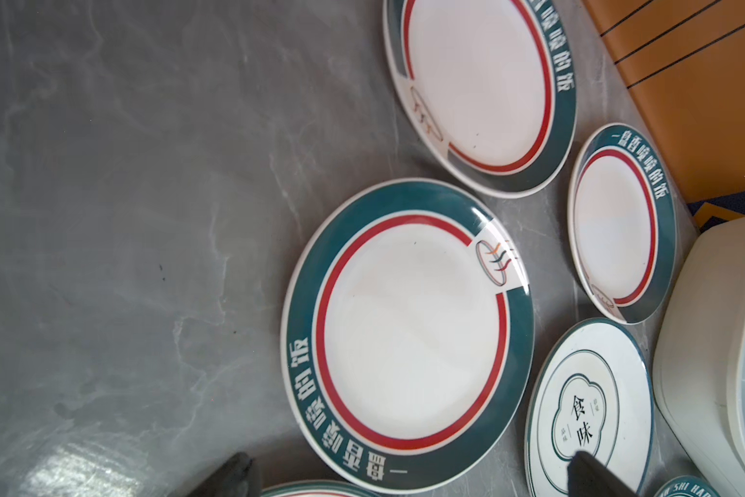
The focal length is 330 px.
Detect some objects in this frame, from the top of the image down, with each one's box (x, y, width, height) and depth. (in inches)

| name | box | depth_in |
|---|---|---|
| green rimmed white plate | [383, 0, 194, 198] | 11.3 |
| green rimmed white plate | [567, 123, 109, 201] | 14.9 |
| green rimmed white plate | [280, 179, 254, 314] | 9.6 |

